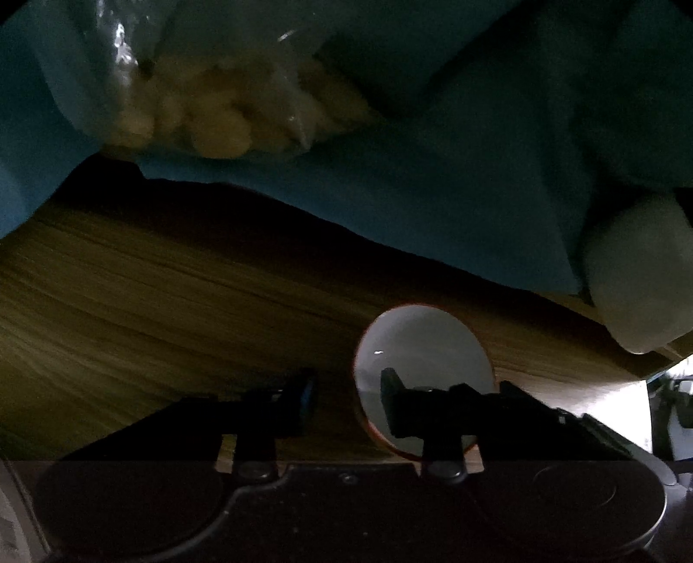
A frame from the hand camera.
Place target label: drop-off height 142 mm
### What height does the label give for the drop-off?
The label gives a drop-off height of 142 mm.

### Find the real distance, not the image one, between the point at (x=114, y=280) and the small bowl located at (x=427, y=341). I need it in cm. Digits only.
19.1

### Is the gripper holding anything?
No, it doesn't appear to be

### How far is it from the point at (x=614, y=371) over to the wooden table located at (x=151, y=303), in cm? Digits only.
40.3

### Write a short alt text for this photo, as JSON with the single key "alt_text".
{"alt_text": "A dim view past a dark gripper of a wooden surface, a white round container with a reddish rim, blue fabric and a clear bag of yellowish pieces."}

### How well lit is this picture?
The picture is dark overall, with a brighter patch near the lower right.

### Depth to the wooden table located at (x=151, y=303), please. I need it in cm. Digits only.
16.3

